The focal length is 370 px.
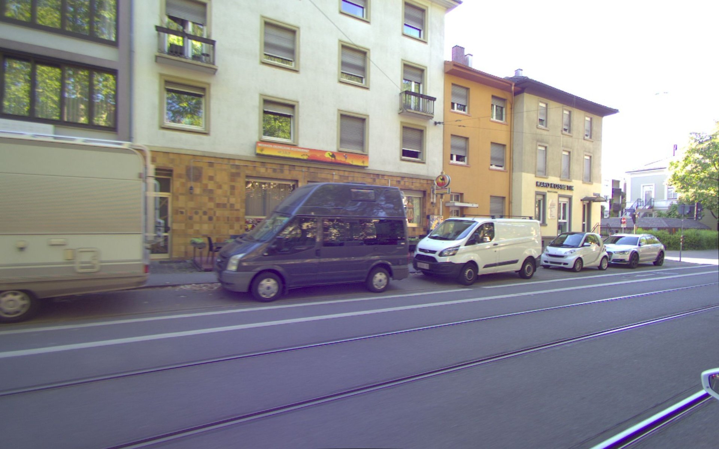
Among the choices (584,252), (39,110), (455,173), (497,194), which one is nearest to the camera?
(39,110)

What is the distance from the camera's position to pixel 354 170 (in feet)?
57.1

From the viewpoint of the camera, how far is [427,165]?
65.0ft

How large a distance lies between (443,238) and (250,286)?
6.04m

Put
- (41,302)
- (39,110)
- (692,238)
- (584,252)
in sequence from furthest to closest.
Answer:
(692,238) → (584,252) → (39,110) → (41,302)

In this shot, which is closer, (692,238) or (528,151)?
(528,151)

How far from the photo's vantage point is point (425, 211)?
19740 millimetres

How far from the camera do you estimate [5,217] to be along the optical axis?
18.8 ft

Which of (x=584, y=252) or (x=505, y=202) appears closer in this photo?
(x=584, y=252)

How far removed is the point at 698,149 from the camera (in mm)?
40323

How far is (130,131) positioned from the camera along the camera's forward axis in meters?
12.8

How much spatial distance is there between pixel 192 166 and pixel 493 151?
56.0 feet

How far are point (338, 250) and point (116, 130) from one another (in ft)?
30.3

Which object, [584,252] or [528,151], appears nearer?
[584,252]

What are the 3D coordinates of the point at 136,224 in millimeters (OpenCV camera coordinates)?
(-4051, -48, 6626)

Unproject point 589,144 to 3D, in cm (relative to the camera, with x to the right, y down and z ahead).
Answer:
(1633, -569, 2654)

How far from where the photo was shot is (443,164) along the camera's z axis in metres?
20.4

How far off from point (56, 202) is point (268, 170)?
950cm

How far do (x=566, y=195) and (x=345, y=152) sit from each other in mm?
17072

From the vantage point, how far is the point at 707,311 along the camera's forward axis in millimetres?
7005

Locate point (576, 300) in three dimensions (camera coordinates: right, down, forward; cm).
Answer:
(462, 153, 796)

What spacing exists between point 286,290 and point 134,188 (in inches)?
155

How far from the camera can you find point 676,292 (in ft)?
30.4
